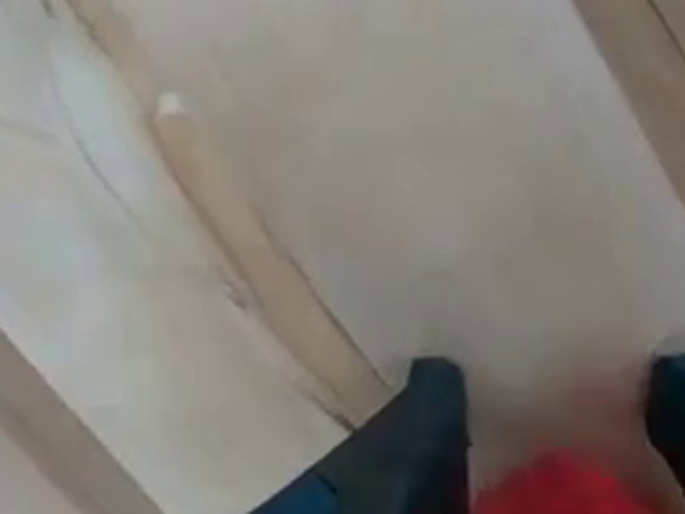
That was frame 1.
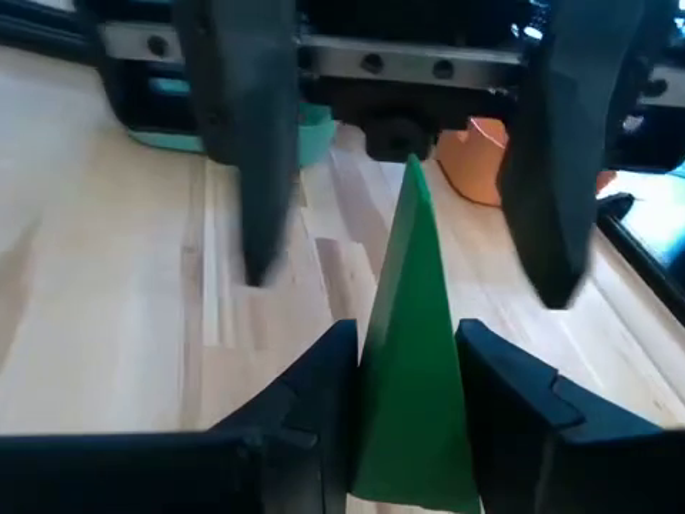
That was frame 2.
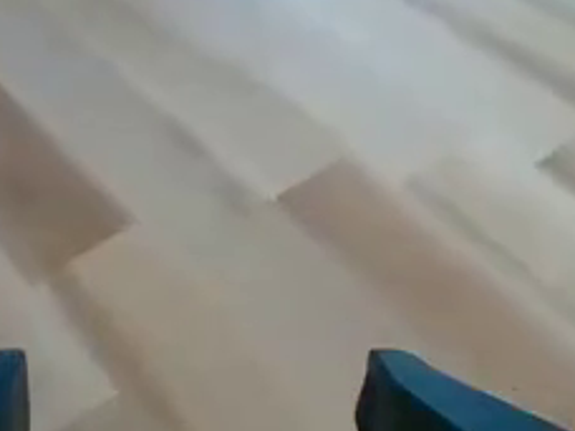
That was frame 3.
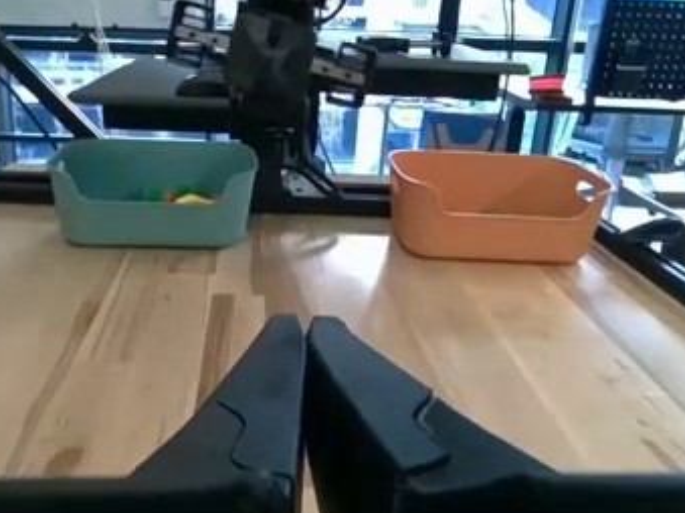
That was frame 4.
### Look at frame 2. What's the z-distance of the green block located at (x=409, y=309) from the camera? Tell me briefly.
It's about 0.082m away.

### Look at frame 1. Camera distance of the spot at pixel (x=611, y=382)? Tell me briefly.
The camera is 0.105m from the spot at pixel (x=611, y=382).

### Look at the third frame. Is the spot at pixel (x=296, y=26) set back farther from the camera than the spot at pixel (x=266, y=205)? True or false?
true

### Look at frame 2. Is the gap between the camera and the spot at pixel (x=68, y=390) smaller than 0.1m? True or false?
false

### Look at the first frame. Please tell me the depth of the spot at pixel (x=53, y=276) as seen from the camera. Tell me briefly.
It's 0.122m away.

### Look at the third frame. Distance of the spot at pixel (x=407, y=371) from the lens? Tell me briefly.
Roughly 0.102m.

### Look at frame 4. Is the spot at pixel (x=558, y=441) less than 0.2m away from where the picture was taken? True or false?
false

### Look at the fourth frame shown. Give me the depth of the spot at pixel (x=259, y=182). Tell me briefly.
0.745m, roughly.

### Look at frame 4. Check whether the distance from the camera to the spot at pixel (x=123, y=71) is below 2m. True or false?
true

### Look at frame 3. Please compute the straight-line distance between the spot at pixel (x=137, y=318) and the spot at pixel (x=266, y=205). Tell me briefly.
~0.066m

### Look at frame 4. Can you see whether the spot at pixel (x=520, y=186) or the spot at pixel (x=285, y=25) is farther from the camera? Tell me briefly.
That's the spot at pixel (x=520, y=186).

